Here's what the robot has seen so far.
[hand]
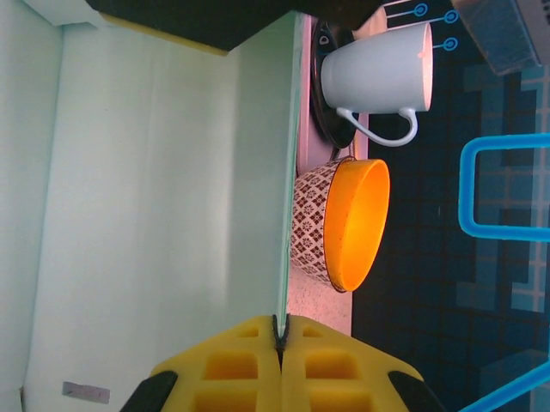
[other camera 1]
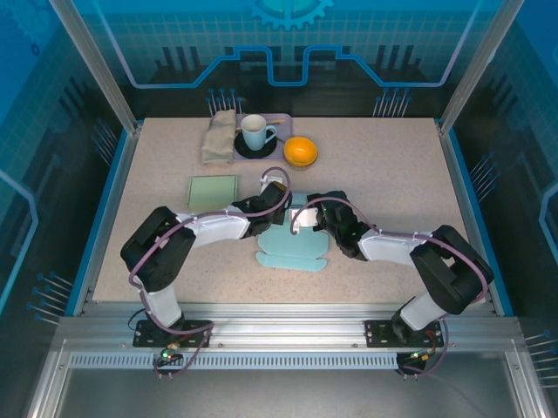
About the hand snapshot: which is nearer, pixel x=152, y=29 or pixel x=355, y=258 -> Pixel x=152, y=29
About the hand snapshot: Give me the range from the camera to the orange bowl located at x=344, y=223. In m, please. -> 0.23 metres
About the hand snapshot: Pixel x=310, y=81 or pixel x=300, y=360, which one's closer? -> Pixel x=300, y=360
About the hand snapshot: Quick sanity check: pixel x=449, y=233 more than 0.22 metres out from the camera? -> Yep
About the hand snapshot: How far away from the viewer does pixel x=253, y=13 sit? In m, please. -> 0.07 metres
